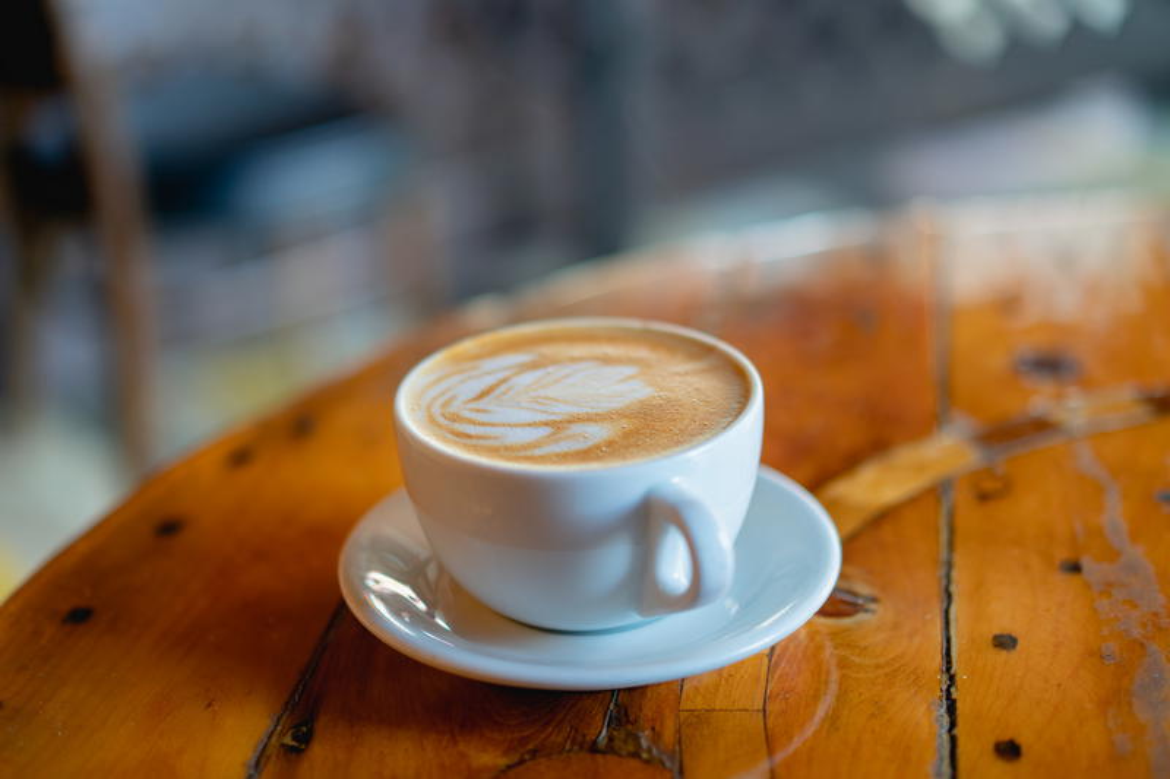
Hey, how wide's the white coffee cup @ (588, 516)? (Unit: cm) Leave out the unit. 9.1
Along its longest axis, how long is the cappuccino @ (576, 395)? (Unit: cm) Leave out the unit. 10.5
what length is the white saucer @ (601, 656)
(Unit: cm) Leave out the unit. 13.9
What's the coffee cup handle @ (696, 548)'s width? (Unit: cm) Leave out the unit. 2.3
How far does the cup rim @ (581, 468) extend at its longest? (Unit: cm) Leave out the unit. 10.9
